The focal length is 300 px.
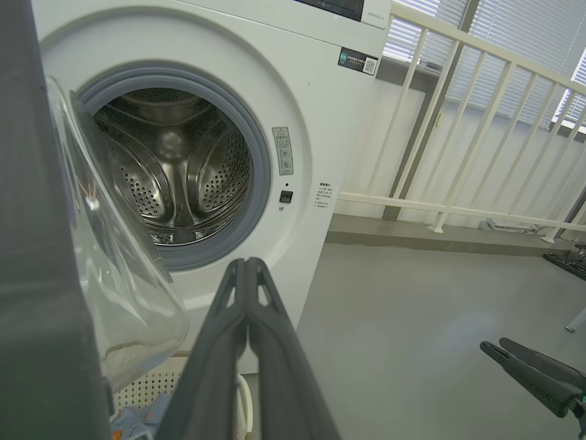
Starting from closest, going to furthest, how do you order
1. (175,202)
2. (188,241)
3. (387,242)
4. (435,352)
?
1. (188,241)
2. (175,202)
3. (435,352)
4. (387,242)

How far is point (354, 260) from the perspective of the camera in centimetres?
137.9

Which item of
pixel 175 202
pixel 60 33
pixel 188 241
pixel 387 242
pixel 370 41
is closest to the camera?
pixel 60 33

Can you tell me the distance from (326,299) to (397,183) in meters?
0.852

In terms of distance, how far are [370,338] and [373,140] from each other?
3.066 ft

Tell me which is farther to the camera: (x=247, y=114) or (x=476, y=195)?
(x=476, y=195)

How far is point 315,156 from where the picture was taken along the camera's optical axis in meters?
0.480

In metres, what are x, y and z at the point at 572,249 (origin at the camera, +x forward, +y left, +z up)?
(2.135, -1.824, -0.189)

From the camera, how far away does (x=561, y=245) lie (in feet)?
6.895

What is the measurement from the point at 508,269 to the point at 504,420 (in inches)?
45.15

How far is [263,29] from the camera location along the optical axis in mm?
373

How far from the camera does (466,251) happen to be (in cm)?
178.4

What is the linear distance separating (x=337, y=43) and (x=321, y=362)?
713 mm

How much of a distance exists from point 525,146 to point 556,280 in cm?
73.7

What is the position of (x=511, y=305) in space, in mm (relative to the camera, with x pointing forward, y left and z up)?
(1328, -886, -351)

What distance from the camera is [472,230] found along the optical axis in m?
1.935

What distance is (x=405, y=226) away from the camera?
177.4 cm

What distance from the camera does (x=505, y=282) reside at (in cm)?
153.1

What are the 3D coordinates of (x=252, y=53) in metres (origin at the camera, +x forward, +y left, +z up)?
(0.386, 0.054, 0.220)

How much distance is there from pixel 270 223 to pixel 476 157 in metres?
1.473

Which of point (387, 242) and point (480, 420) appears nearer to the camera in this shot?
point (480, 420)

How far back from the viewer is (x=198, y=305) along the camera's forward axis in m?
0.529

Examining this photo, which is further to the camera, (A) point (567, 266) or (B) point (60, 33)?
(A) point (567, 266)
